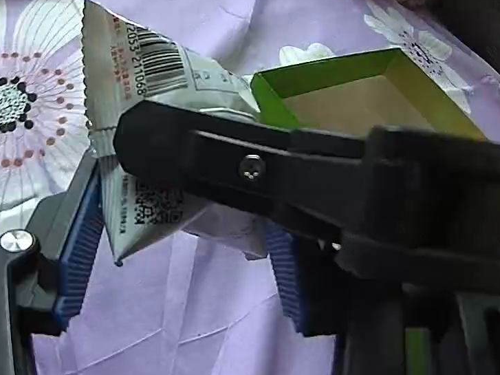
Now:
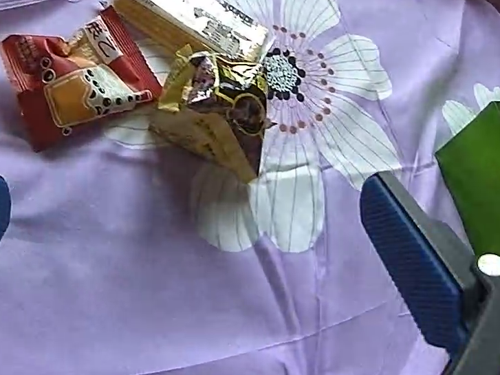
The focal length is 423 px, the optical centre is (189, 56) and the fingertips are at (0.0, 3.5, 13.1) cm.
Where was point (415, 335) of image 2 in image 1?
[210, 362]
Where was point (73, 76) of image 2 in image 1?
out of view
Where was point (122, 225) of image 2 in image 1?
out of view
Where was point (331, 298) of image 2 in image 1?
[79, 337]
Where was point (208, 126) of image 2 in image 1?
out of view
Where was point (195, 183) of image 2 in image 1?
out of view
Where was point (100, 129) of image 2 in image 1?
out of view
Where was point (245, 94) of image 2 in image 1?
out of view
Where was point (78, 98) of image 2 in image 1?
out of view
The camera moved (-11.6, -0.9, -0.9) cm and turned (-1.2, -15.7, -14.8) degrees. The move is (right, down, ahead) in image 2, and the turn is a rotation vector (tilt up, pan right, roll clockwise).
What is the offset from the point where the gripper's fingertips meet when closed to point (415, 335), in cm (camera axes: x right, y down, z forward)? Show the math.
Same point in image 1: (210, 362)
Lens distortion: too large to triangulate
Depth ≈ 18.4 cm
Right of the camera ≈ 13.5 cm
Down from the camera ≈ 16.6 cm
From the fingertips = (right, down, depth) − fingertips = (13.5, 16.6, 18.4) − (0.0, 3.5, 13.1) = (13.5, 13.1, 5.3) cm
Between the fingers? no
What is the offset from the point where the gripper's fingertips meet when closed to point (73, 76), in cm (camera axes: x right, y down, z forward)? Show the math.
Same point in image 1: out of view, so can't triangulate
Depth ≈ 20.7 cm
Right of the camera ≈ -5.9 cm
Down from the camera ≈ 1.0 cm
From the fingertips = (right, down, depth) − fingertips = (-5.9, 1.0, 20.7) − (0.0, 3.5, 13.1) = (-5.9, -2.5, 7.6) cm
Between the fingers? no
